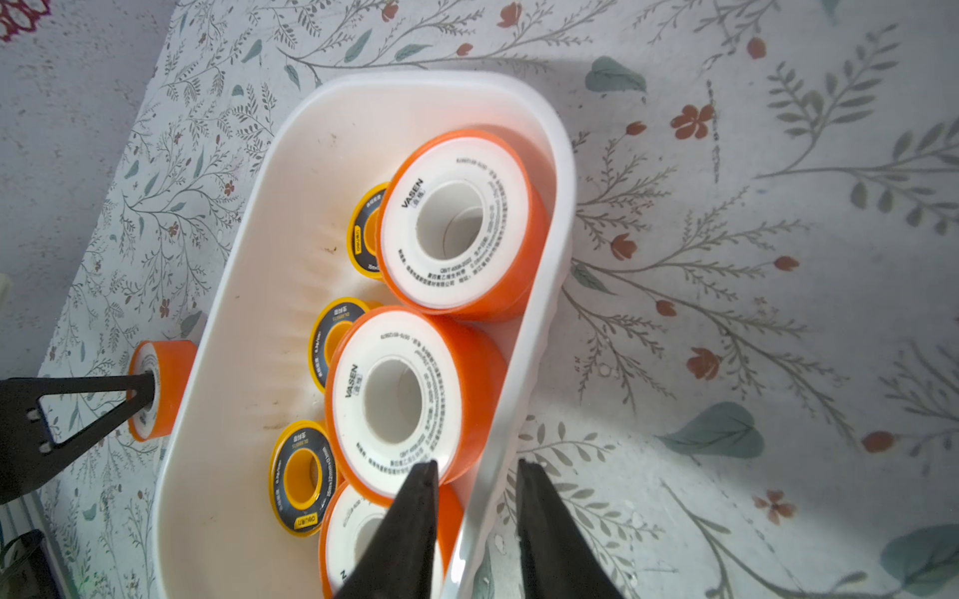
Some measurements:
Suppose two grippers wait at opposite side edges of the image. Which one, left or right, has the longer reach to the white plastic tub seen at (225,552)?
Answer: right
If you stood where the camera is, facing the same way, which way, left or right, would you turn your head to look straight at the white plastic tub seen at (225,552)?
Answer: left
